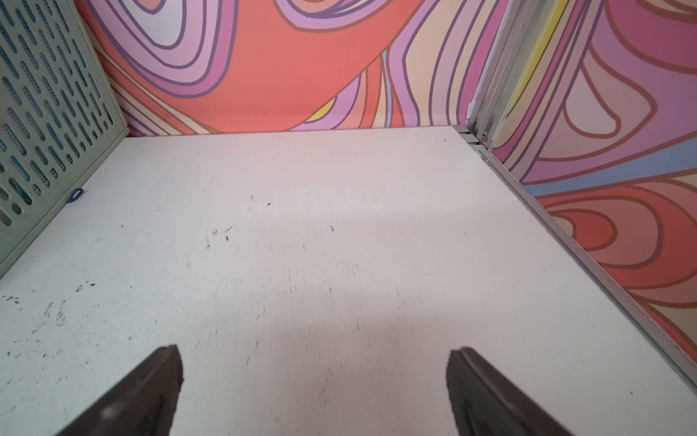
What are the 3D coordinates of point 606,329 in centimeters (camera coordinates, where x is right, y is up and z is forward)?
(18.5, -7.4, 22.5)

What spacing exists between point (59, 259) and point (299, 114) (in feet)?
1.017

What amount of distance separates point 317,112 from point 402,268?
26.4 centimetres

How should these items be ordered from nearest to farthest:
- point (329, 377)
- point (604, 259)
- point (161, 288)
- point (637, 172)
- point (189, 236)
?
1. point (329, 377)
2. point (161, 288)
3. point (189, 236)
4. point (637, 172)
5. point (604, 259)

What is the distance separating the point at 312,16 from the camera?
332mm

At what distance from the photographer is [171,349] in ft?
0.287

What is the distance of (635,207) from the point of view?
11.06 inches

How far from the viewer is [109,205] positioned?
0.256 m

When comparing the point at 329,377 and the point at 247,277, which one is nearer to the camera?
the point at 329,377

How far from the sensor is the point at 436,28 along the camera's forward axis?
372 millimetres

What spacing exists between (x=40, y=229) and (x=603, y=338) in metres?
0.466

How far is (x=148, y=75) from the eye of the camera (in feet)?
1.072

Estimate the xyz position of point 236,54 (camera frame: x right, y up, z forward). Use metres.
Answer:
(-0.146, 0.196, 0.336)

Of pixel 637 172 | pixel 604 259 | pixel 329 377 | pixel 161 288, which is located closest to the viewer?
pixel 329 377

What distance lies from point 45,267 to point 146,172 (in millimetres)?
133

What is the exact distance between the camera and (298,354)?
0.599 feet

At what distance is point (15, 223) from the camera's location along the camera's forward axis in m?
0.206

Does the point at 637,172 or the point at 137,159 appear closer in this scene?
the point at 637,172

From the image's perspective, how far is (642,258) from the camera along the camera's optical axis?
0.279 meters

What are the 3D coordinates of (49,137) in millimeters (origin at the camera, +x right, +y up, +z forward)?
(-291, 73, 236)

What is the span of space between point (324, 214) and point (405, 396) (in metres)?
0.157

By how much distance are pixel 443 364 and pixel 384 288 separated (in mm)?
60
